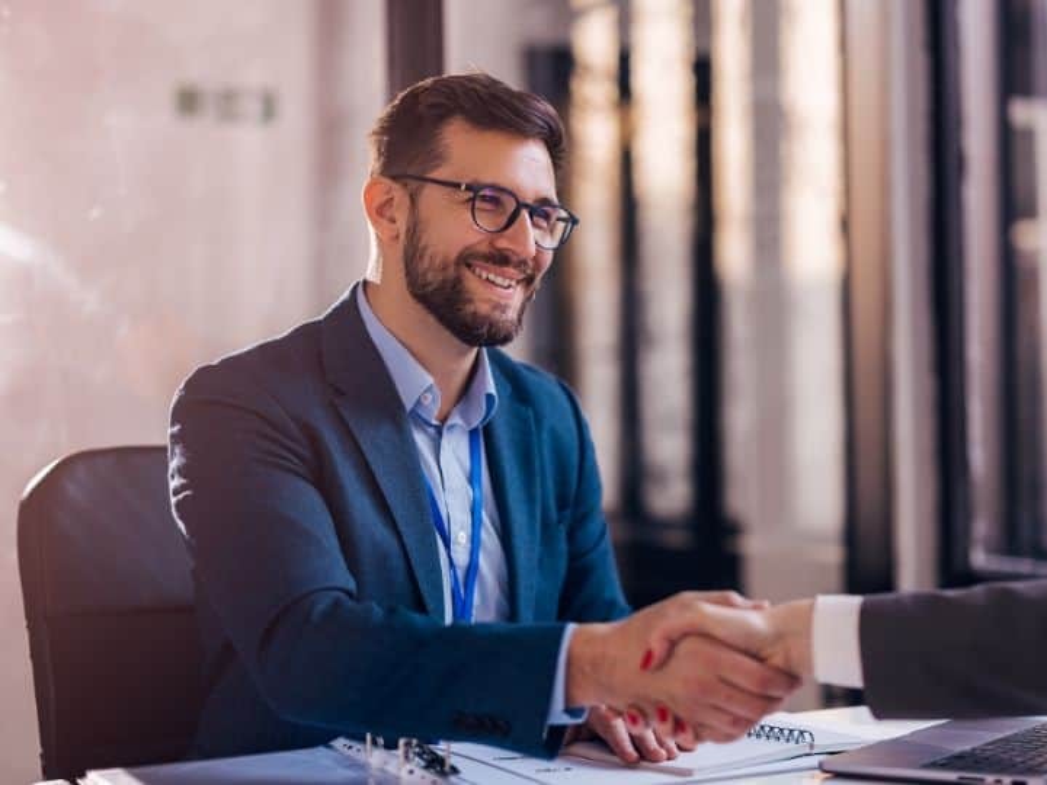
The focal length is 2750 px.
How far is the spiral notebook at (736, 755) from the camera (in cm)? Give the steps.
Endpoints: (567, 753), (868, 740)
True size ≈ 23.1 cm
Apparent size = √((868 - 567)² + (753 - 740)²) = 301 px
Distance = focal length × true size / apparent size = 2750 × 23.1 / 301 = 211.0 cm
